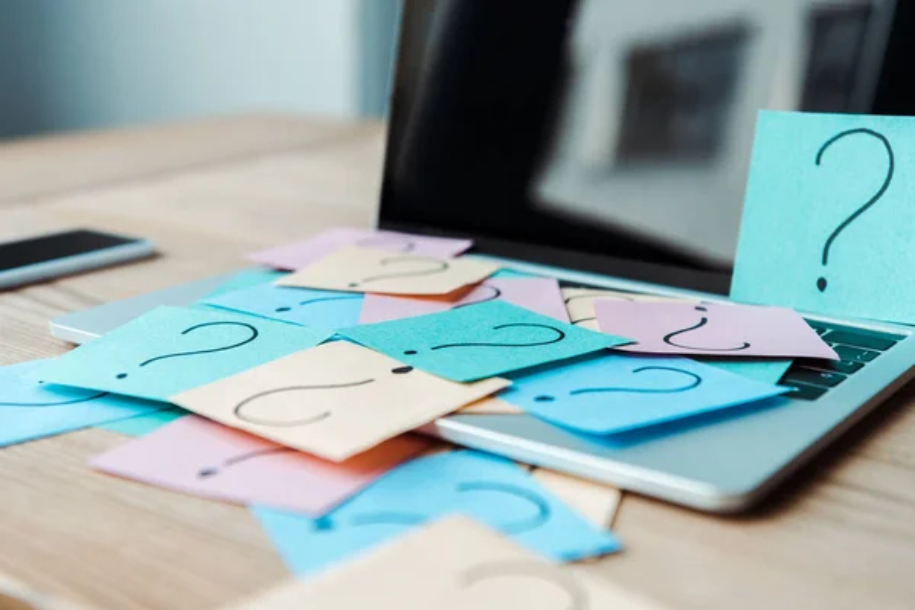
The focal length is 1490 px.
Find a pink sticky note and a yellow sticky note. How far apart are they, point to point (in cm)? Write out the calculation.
Pink sticky note: at (249, 467), depth ≈ 43.5 cm
Yellow sticky note: at (331, 400), depth ≈ 46.0 cm
Difference across the image ≈ 2.8 cm
Depth difference = 46.0 - 43.5 = 2.5 cm
Distance = √(difference across the image² + depth difference²) = √(2.8² + 2.5²) = 3.8 cm
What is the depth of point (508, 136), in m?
0.68
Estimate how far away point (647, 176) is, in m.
0.65
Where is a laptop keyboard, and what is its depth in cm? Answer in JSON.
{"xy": [836, 369], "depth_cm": 49.9}
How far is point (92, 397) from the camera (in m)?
0.49
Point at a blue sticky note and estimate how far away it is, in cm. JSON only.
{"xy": [436, 500], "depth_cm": 41.8}
